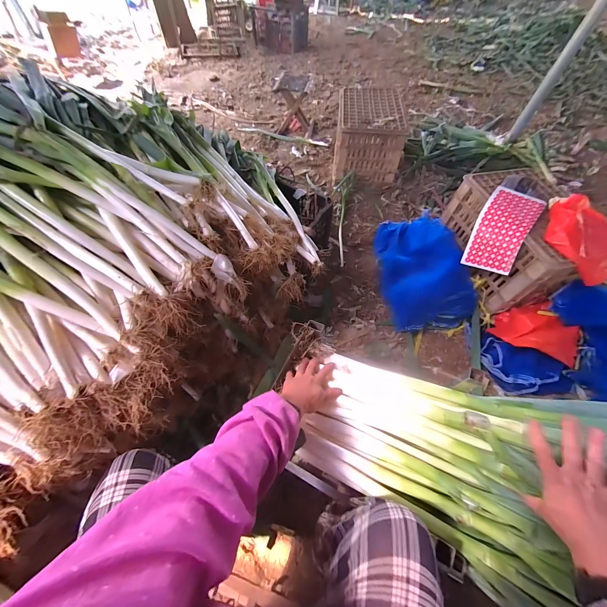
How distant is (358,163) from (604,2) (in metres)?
1.164

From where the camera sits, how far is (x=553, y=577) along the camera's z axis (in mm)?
356

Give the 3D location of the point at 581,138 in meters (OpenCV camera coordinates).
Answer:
(1.851, -1.100, 1.737)

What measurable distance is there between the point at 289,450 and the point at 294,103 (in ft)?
6.205

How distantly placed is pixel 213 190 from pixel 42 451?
2.144ft

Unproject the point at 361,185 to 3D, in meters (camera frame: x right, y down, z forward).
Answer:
(0.312, -0.636, 1.404)

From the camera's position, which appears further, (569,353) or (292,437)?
(569,353)

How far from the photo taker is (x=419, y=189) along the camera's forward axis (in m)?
1.413

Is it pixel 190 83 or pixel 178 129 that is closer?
pixel 178 129

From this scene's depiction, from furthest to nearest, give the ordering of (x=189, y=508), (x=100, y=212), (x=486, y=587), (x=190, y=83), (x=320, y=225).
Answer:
(x=190, y=83) > (x=320, y=225) > (x=100, y=212) > (x=486, y=587) > (x=189, y=508)

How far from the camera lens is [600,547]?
0.958 ft

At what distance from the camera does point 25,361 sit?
1.623 feet

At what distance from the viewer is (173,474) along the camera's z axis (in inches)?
11.54

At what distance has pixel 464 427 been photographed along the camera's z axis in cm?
46.3

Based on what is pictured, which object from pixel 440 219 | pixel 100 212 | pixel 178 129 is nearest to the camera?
pixel 100 212

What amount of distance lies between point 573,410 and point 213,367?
30.84 inches

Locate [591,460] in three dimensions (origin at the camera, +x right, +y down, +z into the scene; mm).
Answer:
(402, 220, 364)

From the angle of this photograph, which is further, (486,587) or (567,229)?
(567,229)

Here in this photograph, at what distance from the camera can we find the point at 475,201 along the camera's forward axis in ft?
3.281

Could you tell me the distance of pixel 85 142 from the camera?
22.98 inches

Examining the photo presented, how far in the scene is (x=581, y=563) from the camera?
294 millimetres

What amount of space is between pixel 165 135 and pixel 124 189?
0.805 feet

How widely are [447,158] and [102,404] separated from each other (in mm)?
1904
